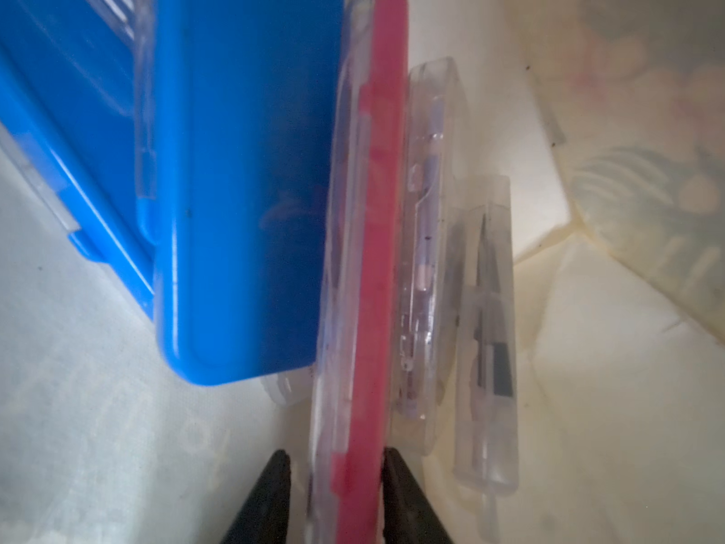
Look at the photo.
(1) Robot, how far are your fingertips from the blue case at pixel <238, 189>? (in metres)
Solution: 0.079 metres
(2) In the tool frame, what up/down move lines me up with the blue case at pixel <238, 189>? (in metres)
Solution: up by 0.074 metres
